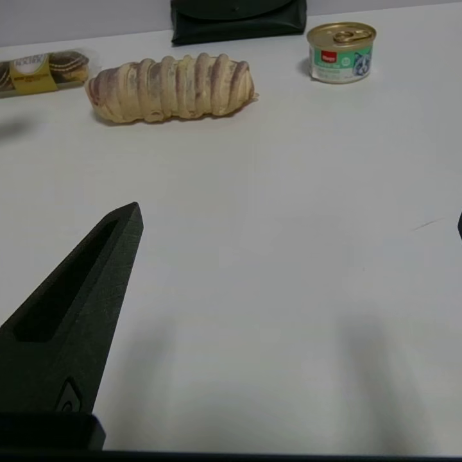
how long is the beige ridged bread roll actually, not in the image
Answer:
14.6 cm
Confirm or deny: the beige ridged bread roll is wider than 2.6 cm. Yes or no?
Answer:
yes
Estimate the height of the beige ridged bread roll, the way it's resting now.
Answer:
4.4 cm
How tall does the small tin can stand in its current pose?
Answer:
4.0 cm
